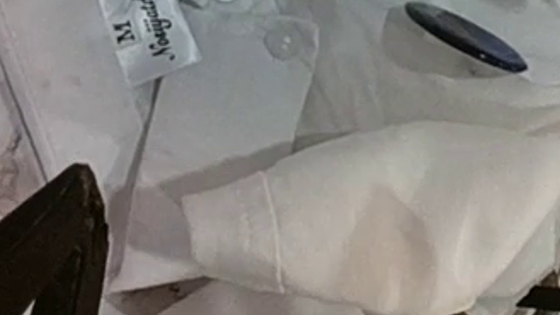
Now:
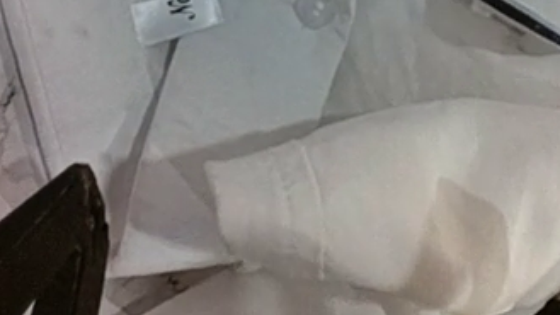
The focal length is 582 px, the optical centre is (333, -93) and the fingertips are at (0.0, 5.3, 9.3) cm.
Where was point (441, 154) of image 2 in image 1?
[391, 177]
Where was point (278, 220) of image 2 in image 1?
[240, 246]
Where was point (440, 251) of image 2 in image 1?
[386, 265]
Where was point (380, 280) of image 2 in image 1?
[332, 291]
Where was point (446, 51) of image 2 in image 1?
[404, 77]
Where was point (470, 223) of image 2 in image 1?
[416, 240]
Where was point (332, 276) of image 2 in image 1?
[291, 290]
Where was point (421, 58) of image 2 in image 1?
[381, 84]
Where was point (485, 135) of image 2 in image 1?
[433, 158]
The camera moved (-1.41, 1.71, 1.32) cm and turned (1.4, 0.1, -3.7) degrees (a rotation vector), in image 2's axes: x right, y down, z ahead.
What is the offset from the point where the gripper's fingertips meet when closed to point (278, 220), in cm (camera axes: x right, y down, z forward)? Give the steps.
In image 1: (240, 246)
Lens distortion: too large to triangulate
Depth by eye ≈ 8.8 cm
Right of the camera ≈ -0.9 cm
Down from the camera ≈ 5.3 cm
From the fingertips = (right, down, depth) - fingertips = (-0.9, 5.3, 8.8) - (0.0, 5.3, 9.3) = (-0.9, 0.0, -0.5) cm
If I closed now, would that point be between the fingertips? yes
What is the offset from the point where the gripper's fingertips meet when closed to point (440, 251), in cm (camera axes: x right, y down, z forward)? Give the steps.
In image 1: (386, 265)
Lens distortion: too large to triangulate
Depth by eye ≈ 9.7 cm
Right of the camera ≈ 2.0 cm
Down from the camera ≈ 6.6 cm
From the fingertips = (right, down, depth) - fingertips = (2.0, 6.6, 9.7) - (0.0, 5.3, 9.3) = (2.0, 1.3, 0.4) cm
If I closed now, would that point be between the fingertips? maybe
